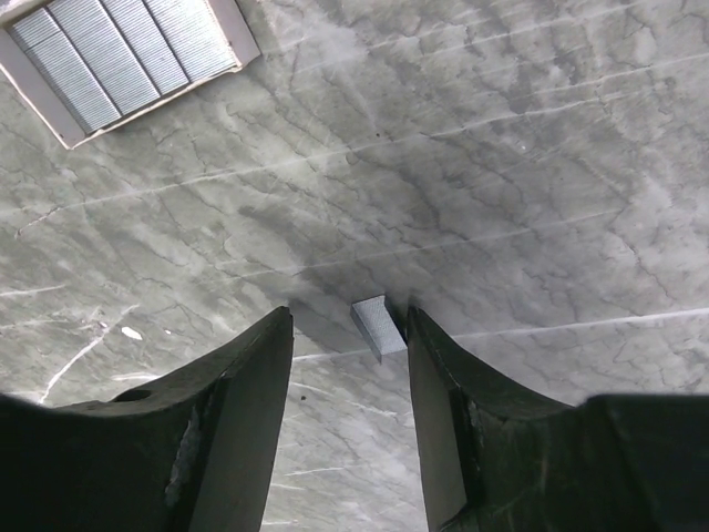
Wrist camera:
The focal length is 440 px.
How far ahead of the fingertips, along the gripper's axis, is the pale ribbed rectangle @ (121, 49)? Answer: 2.0 cm
What side-to-side motion aligns the claw with the small grey strip @ (379, 325)? Answer: Right by 1.1 cm
If you want to line up with the pale ribbed rectangle @ (121, 49), is it a left or a right move? Answer: Left
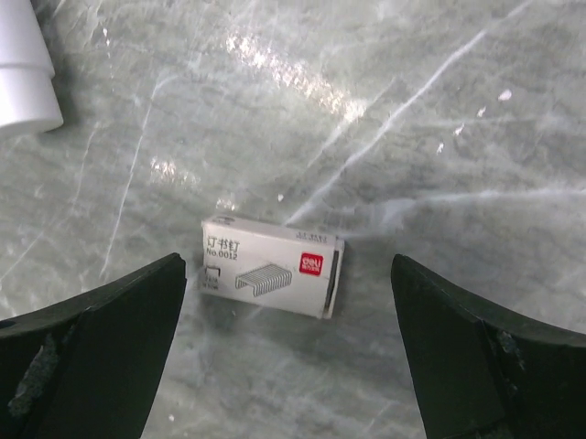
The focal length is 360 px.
What side-to-side motion aligns the claw with the small grey-white box @ (271, 266)? Answer: Left by 0.6 cm
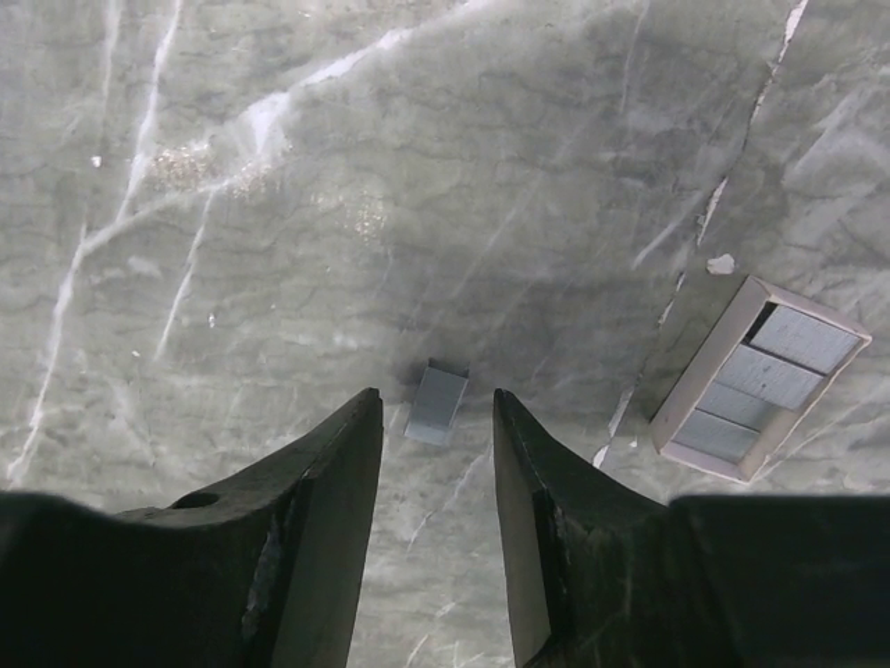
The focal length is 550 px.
What side-to-side motion aligns the claw with the small pale-rimmed tray @ (701, 379)? Answer: Right by 7.2 cm
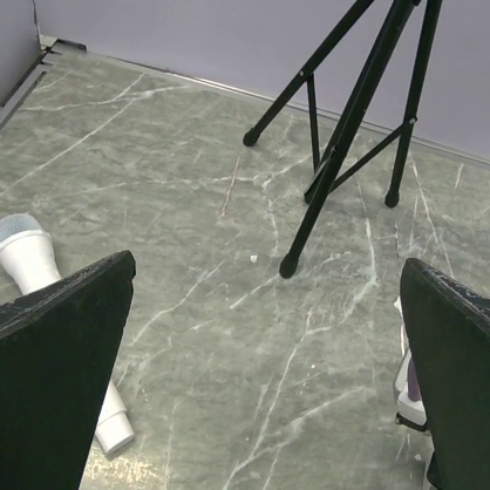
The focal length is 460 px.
What side-to-side motion aligns the claw with the white cylinder @ (39, 267)? Answer: Left by 21.7 cm
